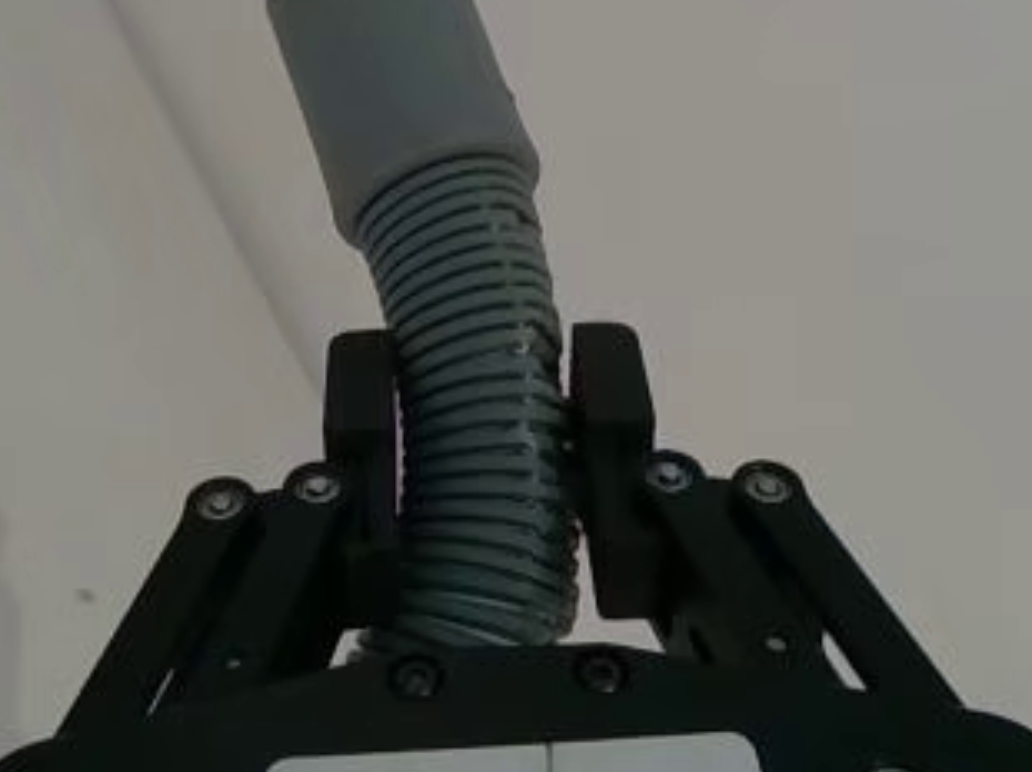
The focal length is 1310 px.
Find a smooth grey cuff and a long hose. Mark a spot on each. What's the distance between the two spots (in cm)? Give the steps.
Smooth grey cuff: pixel (394, 68), depth ≈ 17.7 cm
Long hose: pixel (451, 241), depth ≈ 17.1 cm
Offset across the image ≈ 2.5 cm
Depth offset = 17.7 - 17.1 = 0.6 cm
Straight-line distance = sqrt(offset across the image^2 + depth offset^2) = sqrt(2.5^2 + 0.6^2) = 2.6 cm
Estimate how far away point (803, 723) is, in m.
0.111
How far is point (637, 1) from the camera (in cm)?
48.0
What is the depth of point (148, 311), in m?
0.399
